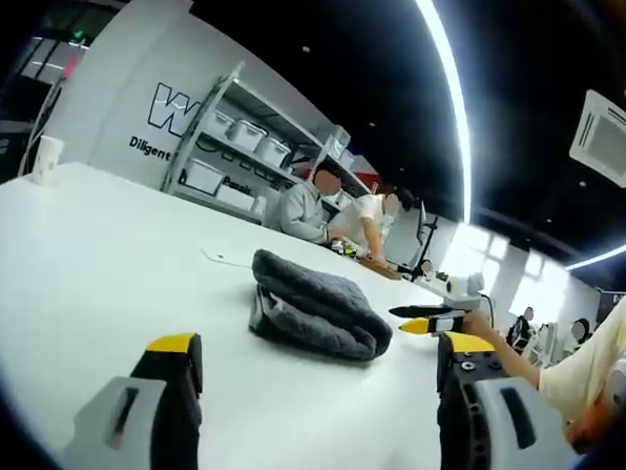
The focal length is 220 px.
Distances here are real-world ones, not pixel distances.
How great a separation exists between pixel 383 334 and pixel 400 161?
14.672 feet

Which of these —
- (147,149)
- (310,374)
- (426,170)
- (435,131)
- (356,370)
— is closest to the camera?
(310,374)

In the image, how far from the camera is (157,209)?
18.27 inches

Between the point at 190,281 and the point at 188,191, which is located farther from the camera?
the point at 188,191

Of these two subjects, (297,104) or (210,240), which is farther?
(297,104)

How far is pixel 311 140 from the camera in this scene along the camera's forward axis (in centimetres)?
259.4

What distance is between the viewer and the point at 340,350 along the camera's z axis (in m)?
0.211

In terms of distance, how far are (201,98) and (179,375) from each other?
2.737m

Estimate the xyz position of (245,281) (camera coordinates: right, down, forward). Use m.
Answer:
(-0.106, 0.072, 0.331)

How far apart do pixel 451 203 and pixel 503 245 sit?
6.334ft

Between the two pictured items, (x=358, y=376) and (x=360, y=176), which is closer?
(x=358, y=376)

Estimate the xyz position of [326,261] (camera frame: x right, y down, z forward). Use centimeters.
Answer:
(5.6, 11.2, 94.3)

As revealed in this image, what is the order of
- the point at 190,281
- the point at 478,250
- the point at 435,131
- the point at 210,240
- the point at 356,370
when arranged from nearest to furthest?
1. the point at 356,370
2. the point at 190,281
3. the point at 210,240
4. the point at 435,131
5. the point at 478,250

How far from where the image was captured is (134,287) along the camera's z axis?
0.159 metres

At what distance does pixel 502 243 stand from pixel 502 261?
0.472 metres

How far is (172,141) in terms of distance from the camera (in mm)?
1901

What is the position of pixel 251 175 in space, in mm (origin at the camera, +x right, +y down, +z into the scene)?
(-818, -796, 2803)

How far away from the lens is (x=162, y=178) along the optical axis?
1.960 m

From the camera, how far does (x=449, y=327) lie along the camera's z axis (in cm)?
32.6

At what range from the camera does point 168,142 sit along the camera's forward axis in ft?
6.137

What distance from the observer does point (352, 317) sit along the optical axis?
0.758 ft

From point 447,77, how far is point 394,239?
501.8 centimetres

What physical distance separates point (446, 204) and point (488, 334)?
566.6cm
